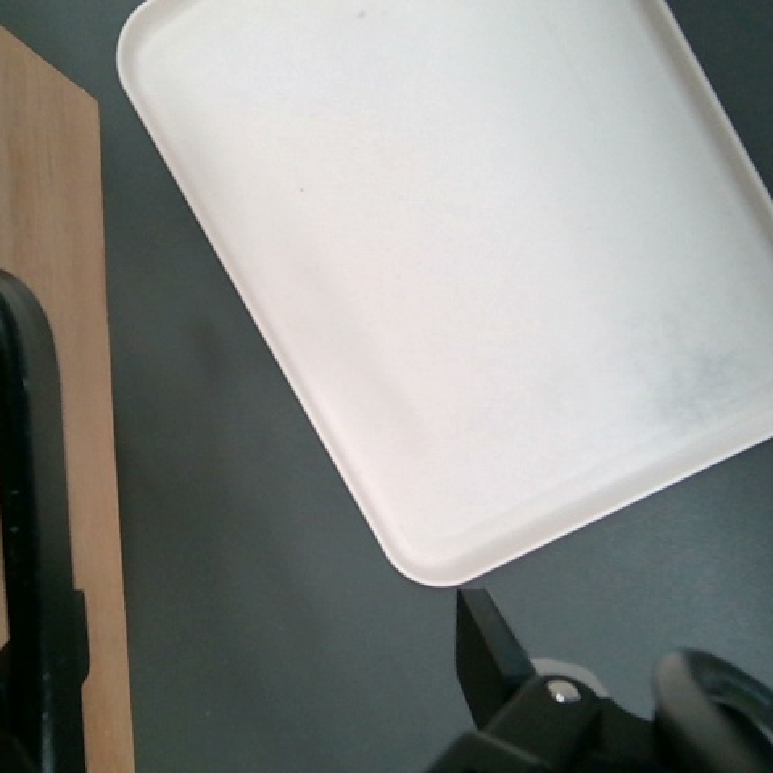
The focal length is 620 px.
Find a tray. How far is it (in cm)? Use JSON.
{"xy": [488, 218], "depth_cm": 34.5}
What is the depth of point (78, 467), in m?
0.213
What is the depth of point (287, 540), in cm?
38.3
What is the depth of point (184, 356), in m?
0.379
